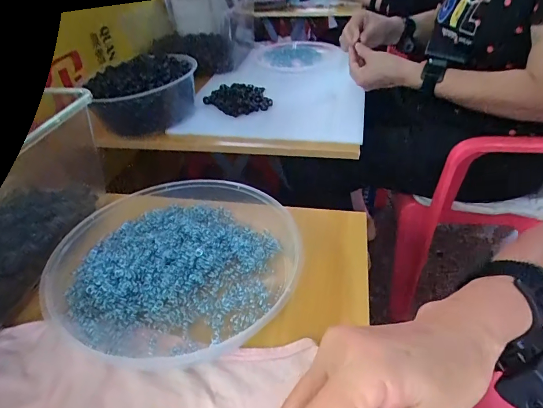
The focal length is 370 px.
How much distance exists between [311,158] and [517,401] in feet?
1.57

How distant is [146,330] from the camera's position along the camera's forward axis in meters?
0.32

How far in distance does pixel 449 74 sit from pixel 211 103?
0.46 metres

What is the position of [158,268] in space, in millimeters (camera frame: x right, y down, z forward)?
(-107, 61, 351)

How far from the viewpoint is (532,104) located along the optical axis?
58.8 centimetres

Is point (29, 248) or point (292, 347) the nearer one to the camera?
point (292, 347)

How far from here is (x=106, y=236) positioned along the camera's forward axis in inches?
16.29

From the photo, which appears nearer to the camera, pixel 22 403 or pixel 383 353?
pixel 383 353

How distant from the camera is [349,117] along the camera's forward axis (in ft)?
2.62

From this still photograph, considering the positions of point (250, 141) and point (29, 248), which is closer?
point (29, 248)

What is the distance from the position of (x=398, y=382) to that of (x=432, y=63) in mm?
600

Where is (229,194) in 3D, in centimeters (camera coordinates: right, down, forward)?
(-5.0, -1.1, 44.0)

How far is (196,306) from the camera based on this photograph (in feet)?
1.09

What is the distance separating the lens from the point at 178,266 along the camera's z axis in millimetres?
356

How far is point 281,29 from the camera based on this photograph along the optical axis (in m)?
1.69

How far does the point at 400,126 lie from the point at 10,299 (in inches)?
25.95

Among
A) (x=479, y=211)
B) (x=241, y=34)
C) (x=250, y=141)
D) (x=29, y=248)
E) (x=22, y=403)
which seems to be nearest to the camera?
(x=22, y=403)

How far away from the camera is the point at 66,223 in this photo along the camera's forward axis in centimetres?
39.5

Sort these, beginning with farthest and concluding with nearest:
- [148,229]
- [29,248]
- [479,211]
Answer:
[479,211], [148,229], [29,248]

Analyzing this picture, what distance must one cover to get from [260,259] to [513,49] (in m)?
0.55

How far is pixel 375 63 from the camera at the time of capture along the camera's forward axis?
2.142ft

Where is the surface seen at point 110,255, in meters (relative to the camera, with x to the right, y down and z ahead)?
(-0.158, 0.050, 0.360)

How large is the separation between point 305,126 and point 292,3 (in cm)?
68.0
